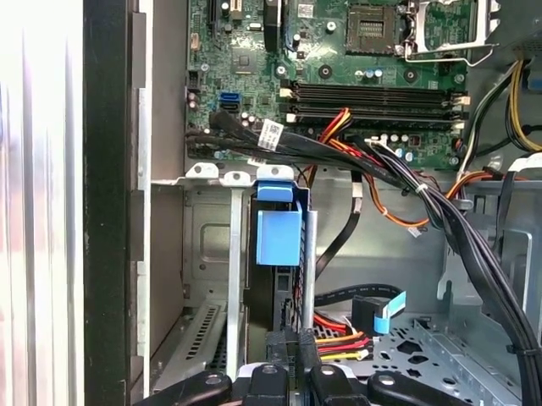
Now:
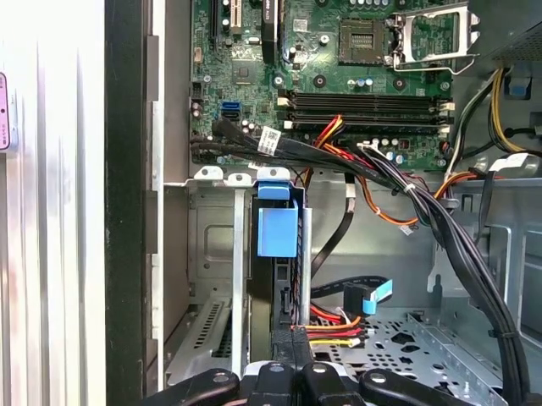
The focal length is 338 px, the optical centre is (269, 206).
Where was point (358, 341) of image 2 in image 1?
[366, 353]
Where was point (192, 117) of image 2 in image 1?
[188, 108]
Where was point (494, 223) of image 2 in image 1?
[513, 228]
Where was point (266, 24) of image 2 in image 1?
[269, 7]
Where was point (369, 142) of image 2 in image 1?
[378, 138]
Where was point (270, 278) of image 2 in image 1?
[270, 288]
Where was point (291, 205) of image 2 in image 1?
[294, 208]
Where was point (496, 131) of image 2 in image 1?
[514, 128]
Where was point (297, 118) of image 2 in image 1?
[301, 111]
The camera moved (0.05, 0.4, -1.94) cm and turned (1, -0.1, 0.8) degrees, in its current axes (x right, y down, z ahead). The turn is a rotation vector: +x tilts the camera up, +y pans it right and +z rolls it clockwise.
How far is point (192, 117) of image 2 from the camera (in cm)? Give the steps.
In image 1: (188, 108)
Lens distortion: small
Corrected for the turn = (188, 108) rotated by (-1, 0.1, -0.8) degrees = (188, 116)
Disparity in x = 188 − 192 = -4 px, too small to triangulate
Estimated depth ≈ 31.3 cm
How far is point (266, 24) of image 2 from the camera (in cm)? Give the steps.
In image 1: (269, 7)
Lens distortion: small
Corrected for the turn = (269, 7) rotated by (-1, 0.1, -0.8) degrees = (267, 15)
Disparity in y = 15 − 24 = -9 px, too small to triangulate
Estimated depth ≈ 24.5 cm
